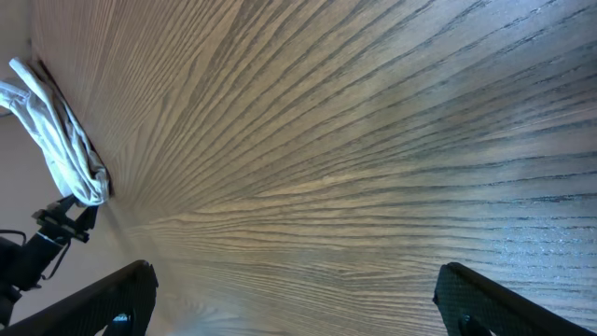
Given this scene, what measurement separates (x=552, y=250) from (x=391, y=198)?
7.2cm

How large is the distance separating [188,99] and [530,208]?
25.1 cm

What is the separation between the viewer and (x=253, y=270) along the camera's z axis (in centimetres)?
32.6

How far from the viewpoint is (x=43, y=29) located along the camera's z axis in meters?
0.460

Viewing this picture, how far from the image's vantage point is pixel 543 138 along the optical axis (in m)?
0.113

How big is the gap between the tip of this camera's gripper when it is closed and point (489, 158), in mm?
97

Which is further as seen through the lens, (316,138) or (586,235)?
(316,138)

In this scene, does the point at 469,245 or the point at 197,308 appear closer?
the point at 469,245

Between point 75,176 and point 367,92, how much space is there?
0.631m

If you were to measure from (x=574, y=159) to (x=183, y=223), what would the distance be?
398 mm

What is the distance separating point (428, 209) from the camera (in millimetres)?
157

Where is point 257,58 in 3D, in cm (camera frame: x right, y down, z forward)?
(-2.4, -6.9, 19.2)

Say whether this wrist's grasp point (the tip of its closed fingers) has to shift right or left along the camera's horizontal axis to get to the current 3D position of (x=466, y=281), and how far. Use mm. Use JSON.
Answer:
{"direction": "right", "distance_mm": 46}

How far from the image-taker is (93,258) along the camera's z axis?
97.1 centimetres

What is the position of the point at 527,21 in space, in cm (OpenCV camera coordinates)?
(7.9, -4.9, 10.2)

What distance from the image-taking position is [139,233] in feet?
1.977

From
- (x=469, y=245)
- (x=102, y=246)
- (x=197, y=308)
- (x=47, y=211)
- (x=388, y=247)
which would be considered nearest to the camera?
(x=469, y=245)

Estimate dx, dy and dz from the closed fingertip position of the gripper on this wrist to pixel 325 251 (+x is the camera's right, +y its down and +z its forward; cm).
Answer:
(2.3, 2.9, 13.5)

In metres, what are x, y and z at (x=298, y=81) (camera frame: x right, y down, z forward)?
(0.002, -0.050, 0.178)

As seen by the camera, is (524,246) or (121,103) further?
(121,103)

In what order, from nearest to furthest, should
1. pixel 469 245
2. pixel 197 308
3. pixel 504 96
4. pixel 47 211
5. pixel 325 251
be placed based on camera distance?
pixel 504 96, pixel 469 245, pixel 325 251, pixel 197 308, pixel 47 211

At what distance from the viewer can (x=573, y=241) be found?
0.120 meters

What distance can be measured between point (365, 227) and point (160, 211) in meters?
0.356

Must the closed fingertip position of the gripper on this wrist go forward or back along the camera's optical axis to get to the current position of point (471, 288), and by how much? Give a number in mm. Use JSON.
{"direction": "back", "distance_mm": 18}

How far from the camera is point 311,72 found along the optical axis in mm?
170

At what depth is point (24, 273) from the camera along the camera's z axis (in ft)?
1.843

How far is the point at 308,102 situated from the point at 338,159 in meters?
0.038
